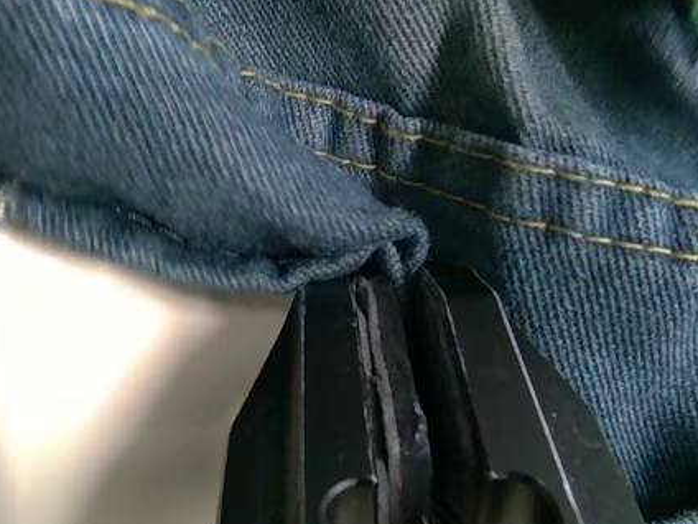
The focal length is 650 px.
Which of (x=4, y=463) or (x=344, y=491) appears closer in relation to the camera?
(x=344, y=491)

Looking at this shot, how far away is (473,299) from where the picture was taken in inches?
3.03

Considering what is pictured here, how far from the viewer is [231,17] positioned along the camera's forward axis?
0.09 meters

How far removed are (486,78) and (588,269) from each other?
0.03 m

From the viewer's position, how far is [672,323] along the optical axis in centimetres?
9.0

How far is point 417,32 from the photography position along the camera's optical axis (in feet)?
0.29

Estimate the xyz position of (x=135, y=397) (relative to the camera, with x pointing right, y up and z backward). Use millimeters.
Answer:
(-30, -19, -90)

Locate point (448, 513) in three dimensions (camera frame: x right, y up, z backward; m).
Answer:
(0.010, -0.025, -0.064)

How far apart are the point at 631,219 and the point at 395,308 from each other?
3.6cm

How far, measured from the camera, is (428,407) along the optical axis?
0.229 feet

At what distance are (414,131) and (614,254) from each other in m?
0.03

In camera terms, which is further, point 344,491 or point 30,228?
point 30,228

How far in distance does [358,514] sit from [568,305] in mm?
47

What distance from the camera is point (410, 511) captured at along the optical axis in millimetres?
64

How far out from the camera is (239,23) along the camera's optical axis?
9.1 cm

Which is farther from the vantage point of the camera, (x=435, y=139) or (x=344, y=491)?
(x=435, y=139)

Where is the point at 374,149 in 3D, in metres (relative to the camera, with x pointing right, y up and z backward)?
(0.004, 0.017, -0.094)

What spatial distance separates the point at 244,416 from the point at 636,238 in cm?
5.8

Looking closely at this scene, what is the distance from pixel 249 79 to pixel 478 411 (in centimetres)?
5.6

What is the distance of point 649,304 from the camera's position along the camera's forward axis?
89 mm

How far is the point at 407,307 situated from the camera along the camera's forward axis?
8.2 cm
